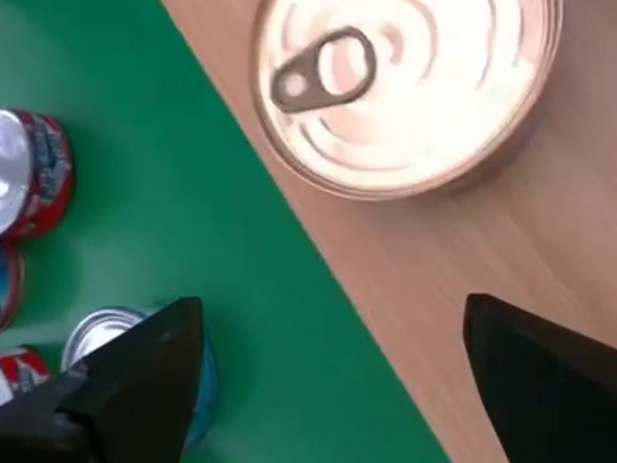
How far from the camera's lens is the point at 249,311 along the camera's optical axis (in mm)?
265

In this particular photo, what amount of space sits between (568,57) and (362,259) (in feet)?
0.30

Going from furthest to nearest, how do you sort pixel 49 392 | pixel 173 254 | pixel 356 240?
pixel 173 254, pixel 356 240, pixel 49 392

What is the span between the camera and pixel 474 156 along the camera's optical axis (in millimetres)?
137

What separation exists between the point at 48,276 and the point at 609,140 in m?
0.33

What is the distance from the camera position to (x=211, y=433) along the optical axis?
272mm

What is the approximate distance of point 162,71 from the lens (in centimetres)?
29.8

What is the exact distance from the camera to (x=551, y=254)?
0.16 meters

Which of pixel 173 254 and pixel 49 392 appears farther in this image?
pixel 173 254

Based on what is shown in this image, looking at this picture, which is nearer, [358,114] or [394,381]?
[358,114]

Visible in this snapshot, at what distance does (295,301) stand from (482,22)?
6.11 inches

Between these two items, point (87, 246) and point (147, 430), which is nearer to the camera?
point (147, 430)

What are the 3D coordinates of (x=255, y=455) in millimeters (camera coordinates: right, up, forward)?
(-27, -114, 258)

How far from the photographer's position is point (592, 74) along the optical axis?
16.0cm

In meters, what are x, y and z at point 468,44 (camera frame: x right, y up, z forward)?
(0.042, 0.049, 0.137)

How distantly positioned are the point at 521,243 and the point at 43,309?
307 mm

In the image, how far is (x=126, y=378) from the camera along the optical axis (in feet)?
0.23

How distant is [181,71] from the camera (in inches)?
11.49

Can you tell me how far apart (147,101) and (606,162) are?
243 mm

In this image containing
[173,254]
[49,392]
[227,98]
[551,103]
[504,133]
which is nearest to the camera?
[49,392]

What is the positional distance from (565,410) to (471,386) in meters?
0.10

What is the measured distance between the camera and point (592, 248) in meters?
0.16

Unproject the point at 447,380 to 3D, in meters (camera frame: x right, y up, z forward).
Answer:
(0.046, -0.050, 0.174)
